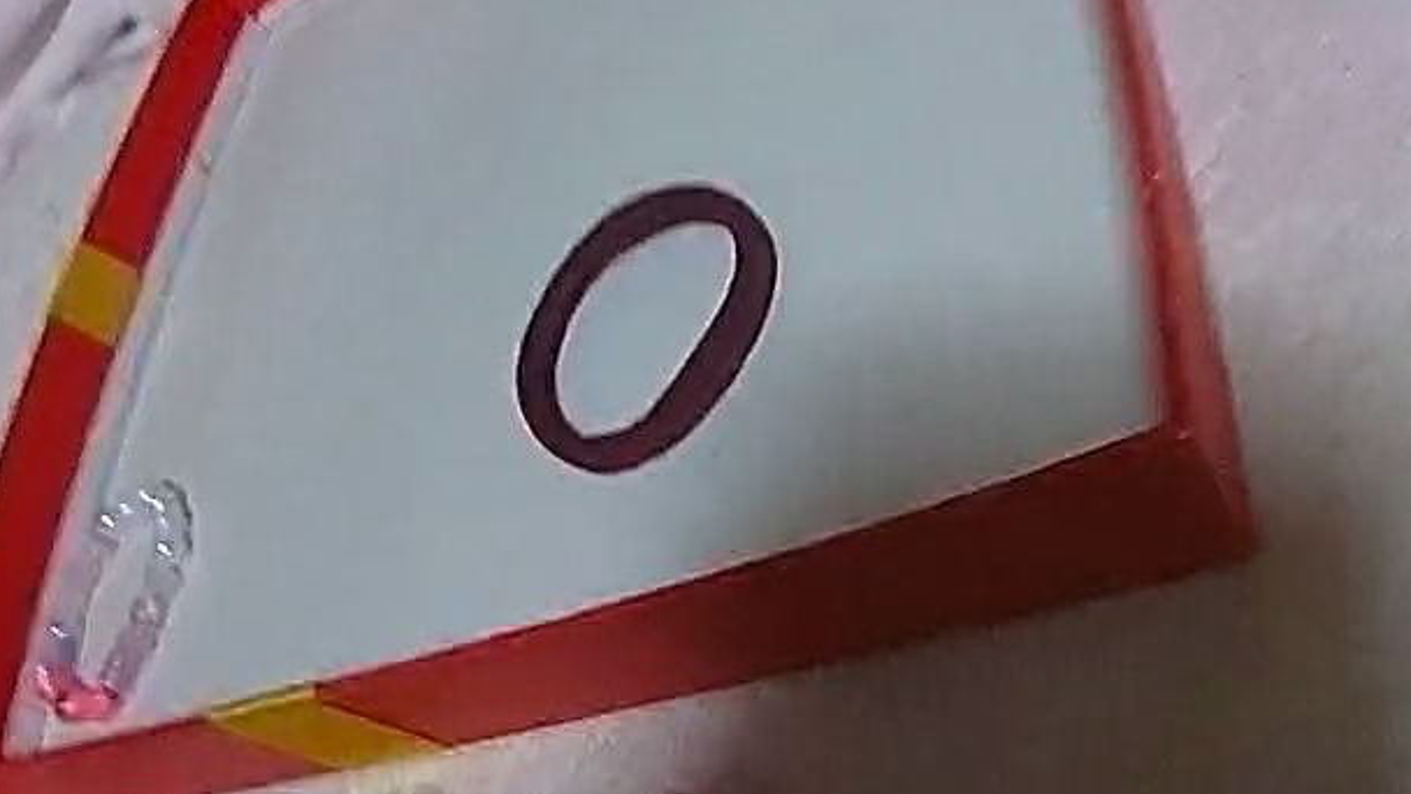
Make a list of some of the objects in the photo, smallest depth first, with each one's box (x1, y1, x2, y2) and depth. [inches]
dark maroon hair tie: [515, 183, 780, 476], 8.7 in
clear beaded bracelet: [28, 483, 195, 727], 11.5 in

